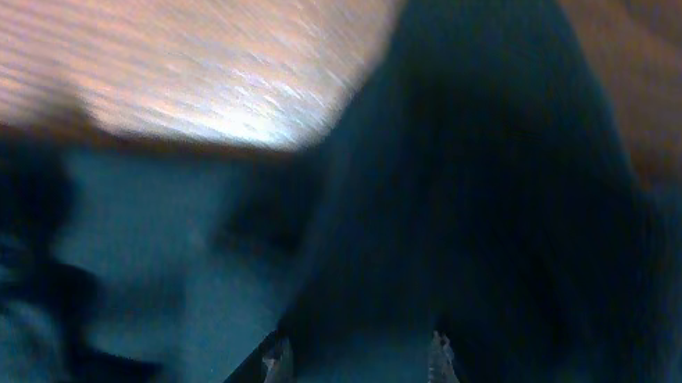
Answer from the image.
distance from camera to the spot at pixel x=21, y=196	12 cm.
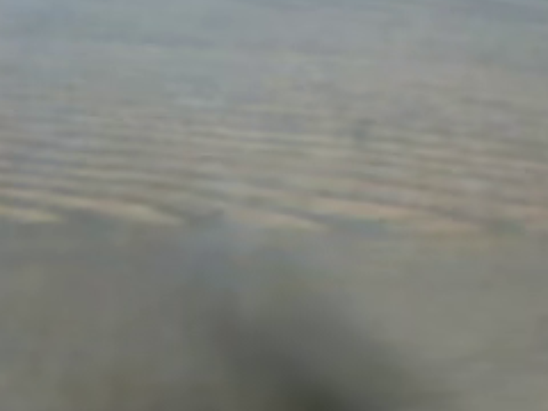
distance from camera to the spot at pixel x=174, y=144	44 cm.
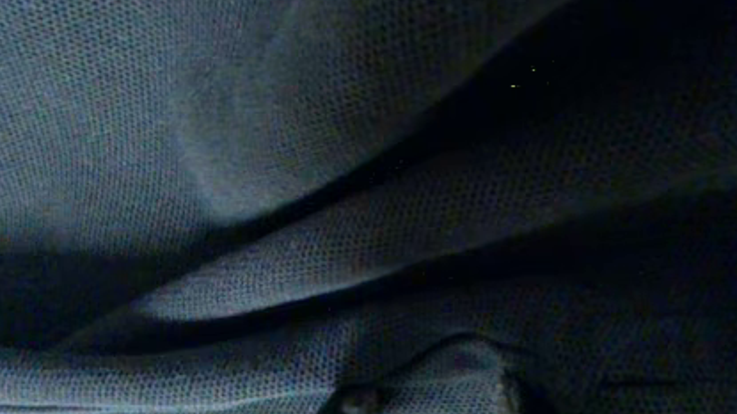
distance from camera to the spot at pixel x=526, y=407	8 cm.
